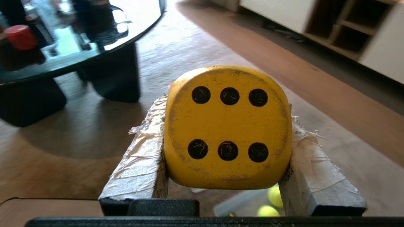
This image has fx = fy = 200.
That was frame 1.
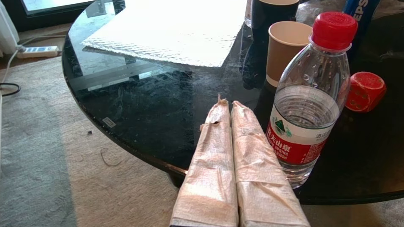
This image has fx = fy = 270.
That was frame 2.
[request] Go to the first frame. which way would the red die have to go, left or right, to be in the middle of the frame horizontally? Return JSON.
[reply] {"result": "right"}
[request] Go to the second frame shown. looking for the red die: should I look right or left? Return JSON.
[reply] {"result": "right"}
